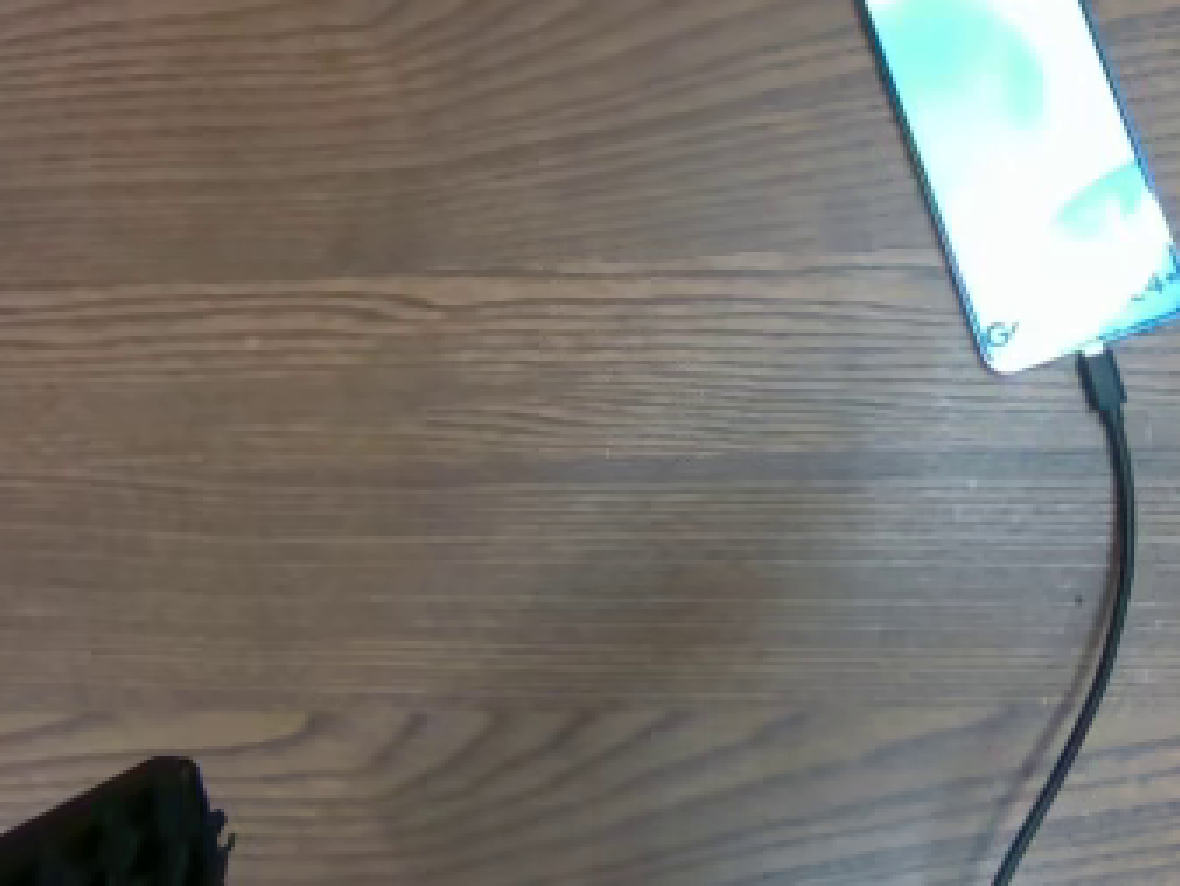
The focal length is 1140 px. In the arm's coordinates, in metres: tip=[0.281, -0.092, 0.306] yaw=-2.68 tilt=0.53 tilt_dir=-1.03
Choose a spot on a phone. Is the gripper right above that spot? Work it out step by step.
Phone: at (1069, 278)
Going straight down, the gripper lands at: (802, 588)
Error right in the picture ~ 0.094 m
Error up in the picture ~ 0.110 m
Picture right, in the arm's axes = (cos(yaw), sin(yaw)) = (cos(-2.68), sin(-2.68)) = (-0.895, -0.445)
Picture up, in the arm's axes = (-sin(yaw), cos(yaw)) = (0.445, -0.895)
Move = error right * picture right + error up * picture up = 0.094 * (-0.895, -0.445) + 0.110 * (0.445, -0.895) = (-0.035, -0.140) m
New position = tip + move = (0.281, -0.092) + (-0.035, -0.140) = (0.246, -0.232) m
Distance to move = sqrt((-0.035)**2 + (-0.140)**2) = 0.144 m
Lined up (within 0.02 m)? 0.144 >= 0.02, so no
